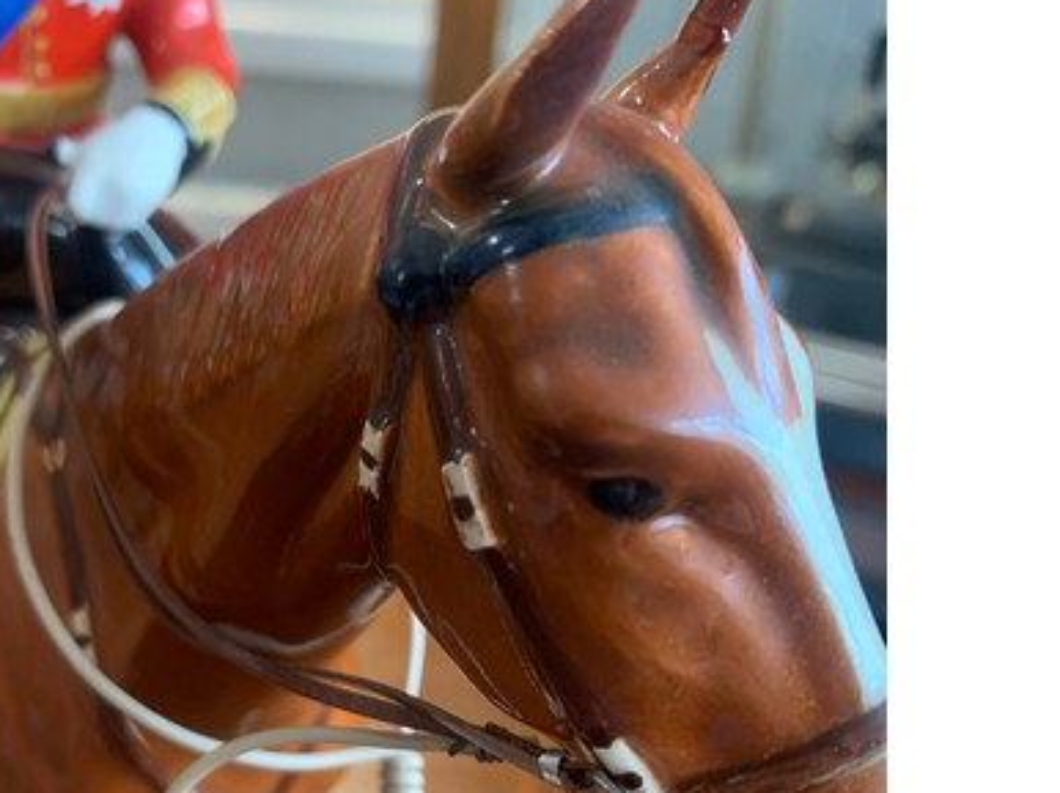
camera range to the brown leather bridle: 17 cm
farthest of the surface at (83, 434) and the surface at (487, 201): the surface at (83, 434)
the white glove distance from viewpoint: 22 cm
measured distance the white glove at (124, 168) to the surface at (350, 253): 5 cm
Euclidean distance the surface at (487, 201) to the brown leather bridle at (432, 338): 1 cm
depth to the surface at (528, 245): 16 cm
the surface at (350, 253) distance from lens: 18 cm
distance between the surface at (83, 434) and the surface at (528, 245): 6 cm
